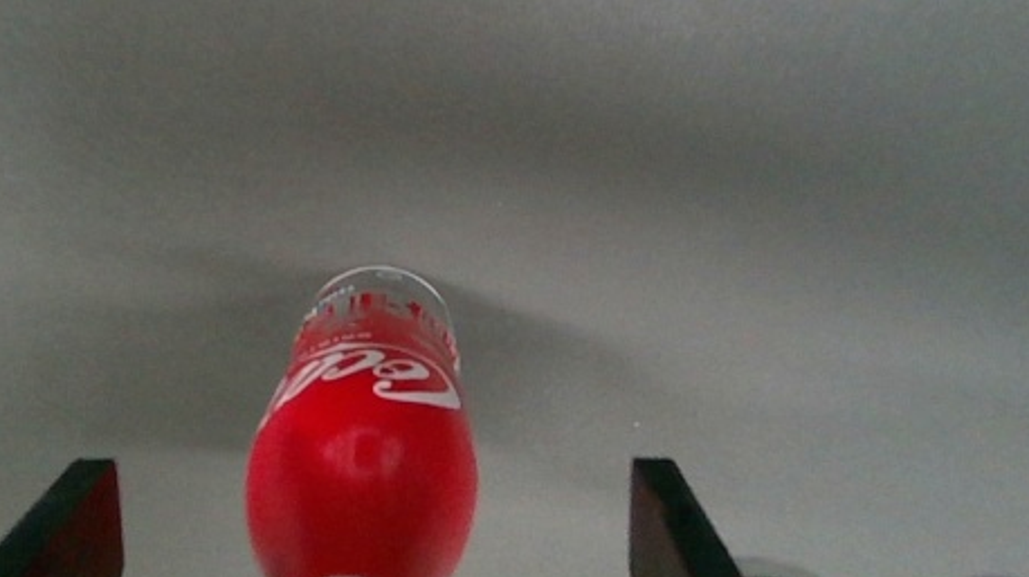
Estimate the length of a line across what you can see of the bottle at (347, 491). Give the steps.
True span: about 4.4 cm
Edges: (247, 490), (474, 494)
Span in the image = sqrt((474 - 247)^2 + (494 - 490)^2) = 227 px
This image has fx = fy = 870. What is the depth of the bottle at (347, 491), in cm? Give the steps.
Depth = focal length * true span / span in the image = 870 * 4.4 / 227 = 16.9 cm
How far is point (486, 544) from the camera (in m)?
0.299
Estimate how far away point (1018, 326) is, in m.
0.297
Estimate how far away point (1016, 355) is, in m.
0.298
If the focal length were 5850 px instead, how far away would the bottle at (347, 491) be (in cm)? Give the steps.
Depth = focal length * true span / span in the image = 5850 * 4.4 / 227 = 113.4 cm
